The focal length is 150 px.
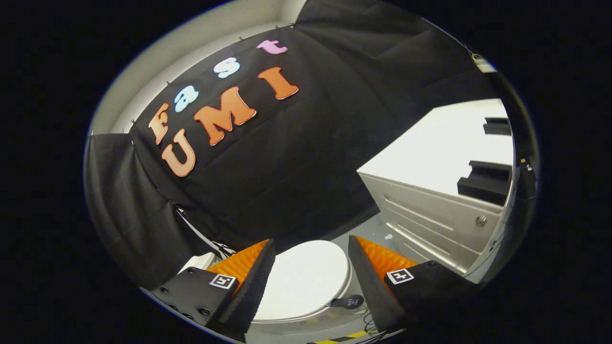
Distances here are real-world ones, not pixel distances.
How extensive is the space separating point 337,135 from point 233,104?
819 mm

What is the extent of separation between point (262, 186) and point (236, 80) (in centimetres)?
98.3

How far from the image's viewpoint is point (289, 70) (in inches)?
35.78

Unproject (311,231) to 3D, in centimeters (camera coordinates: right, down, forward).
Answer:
(1.4, 60.0, 131.8)

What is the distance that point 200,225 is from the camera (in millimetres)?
1137

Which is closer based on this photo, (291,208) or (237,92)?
(237,92)

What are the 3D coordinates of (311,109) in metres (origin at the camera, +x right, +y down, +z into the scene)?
(0.007, -0.538, 1.012)

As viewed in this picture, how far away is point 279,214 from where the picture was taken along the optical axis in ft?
3.94

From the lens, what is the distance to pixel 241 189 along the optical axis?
1.08m

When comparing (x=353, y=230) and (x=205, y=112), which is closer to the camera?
(x=205, y=112)

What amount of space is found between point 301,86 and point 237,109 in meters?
0.50

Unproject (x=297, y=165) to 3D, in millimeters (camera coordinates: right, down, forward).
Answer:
(-96, -76, 1114)

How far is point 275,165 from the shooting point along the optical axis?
42.52 inches

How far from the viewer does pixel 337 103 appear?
1037mm

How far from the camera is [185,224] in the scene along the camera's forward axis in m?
1.01

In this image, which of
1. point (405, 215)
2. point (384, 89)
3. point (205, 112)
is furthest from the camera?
point (384, 89)

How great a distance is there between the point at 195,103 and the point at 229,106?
1.131ft

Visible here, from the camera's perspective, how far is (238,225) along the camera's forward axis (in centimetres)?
116.3

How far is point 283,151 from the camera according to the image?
1060 mm

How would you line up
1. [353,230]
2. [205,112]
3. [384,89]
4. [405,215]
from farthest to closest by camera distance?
[353,230]
[384,89]
[205,112]
[405,215]

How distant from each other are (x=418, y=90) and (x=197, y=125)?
6.921 ft

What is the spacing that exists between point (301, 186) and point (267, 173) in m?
0.28
